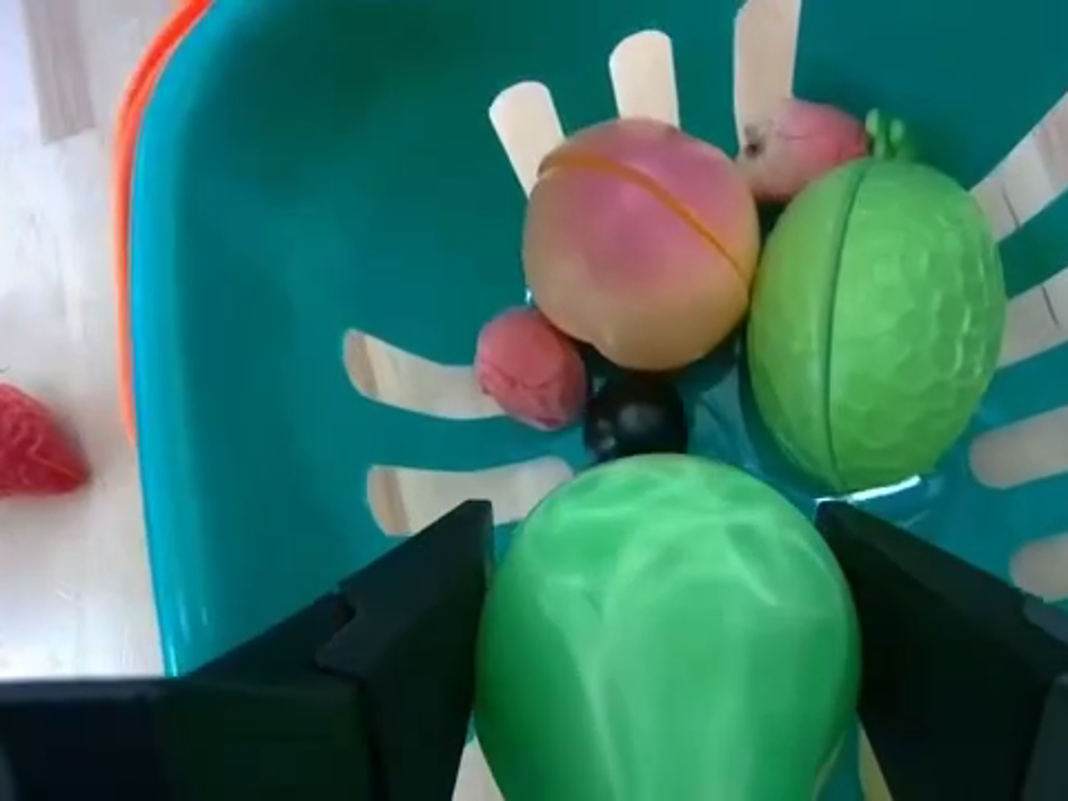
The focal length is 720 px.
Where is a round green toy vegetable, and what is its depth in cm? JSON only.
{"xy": [666, 646], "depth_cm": 7.4}
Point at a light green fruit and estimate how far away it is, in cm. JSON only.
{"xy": [879, 288], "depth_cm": 14.4}
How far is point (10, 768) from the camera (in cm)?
3.6
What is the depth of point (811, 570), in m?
0.082
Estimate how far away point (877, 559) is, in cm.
8.5
